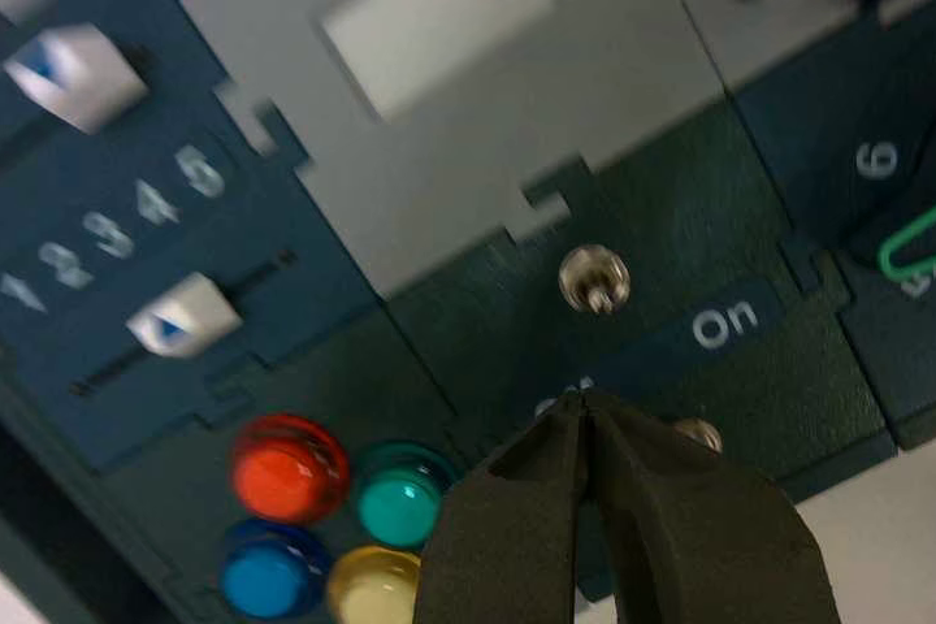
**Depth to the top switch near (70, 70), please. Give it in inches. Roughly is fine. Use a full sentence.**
From where the picture was taken, the top switch near (70, 70) is about 5 inches away.

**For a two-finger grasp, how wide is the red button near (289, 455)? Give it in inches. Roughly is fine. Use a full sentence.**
The physical width of the red button near (289, 455) comes out to 1 inch.

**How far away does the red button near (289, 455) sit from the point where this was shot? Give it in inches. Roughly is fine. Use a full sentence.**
The red button near (289, 455) is at a depth of 6 inches.

